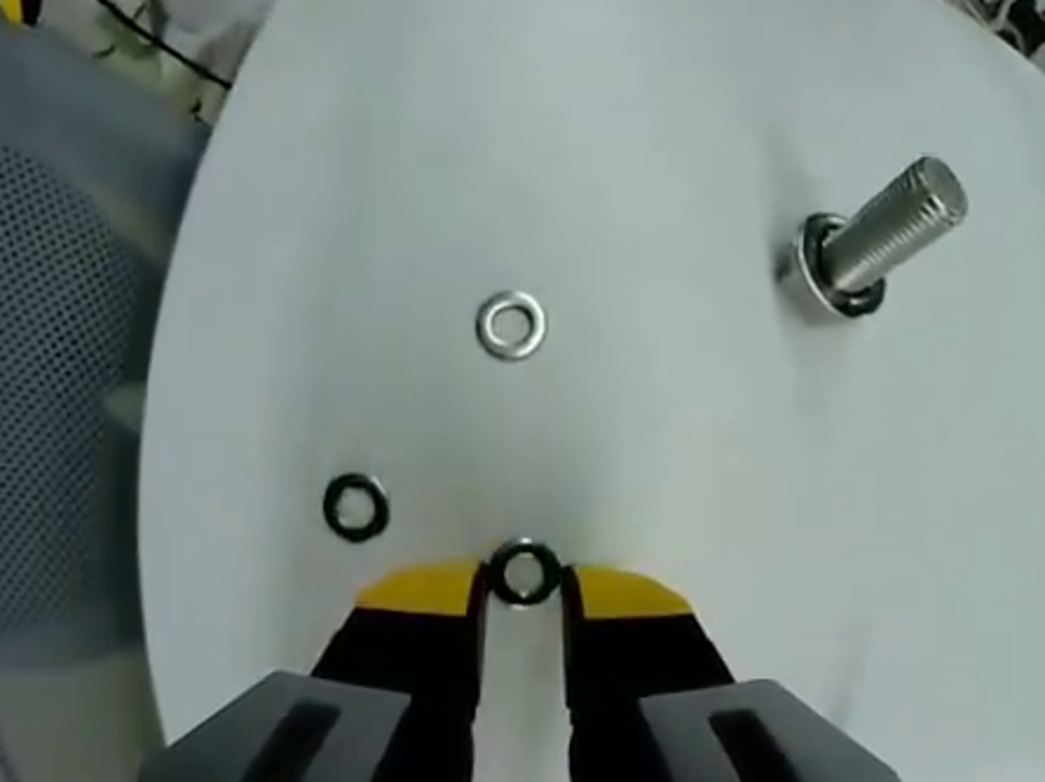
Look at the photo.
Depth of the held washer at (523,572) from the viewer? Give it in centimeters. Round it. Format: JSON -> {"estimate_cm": 12}
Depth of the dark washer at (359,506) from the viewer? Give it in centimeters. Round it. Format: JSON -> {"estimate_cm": 13}
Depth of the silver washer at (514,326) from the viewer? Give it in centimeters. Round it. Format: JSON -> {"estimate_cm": 14}
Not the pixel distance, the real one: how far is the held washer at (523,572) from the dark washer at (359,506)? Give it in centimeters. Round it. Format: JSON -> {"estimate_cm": 5}
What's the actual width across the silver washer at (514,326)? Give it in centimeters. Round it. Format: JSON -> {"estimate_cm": 2}
